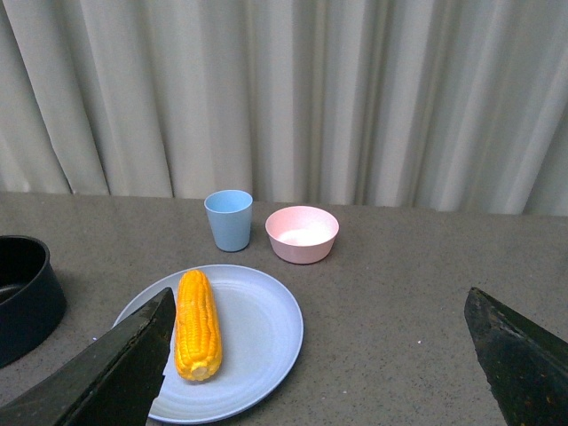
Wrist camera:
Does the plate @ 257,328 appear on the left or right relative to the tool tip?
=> Left
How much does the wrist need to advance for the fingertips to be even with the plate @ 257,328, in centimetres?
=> 23.5 centimetres
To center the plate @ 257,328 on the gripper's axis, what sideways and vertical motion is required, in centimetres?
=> 4.2 centimetres left and 27.1 centimetres down
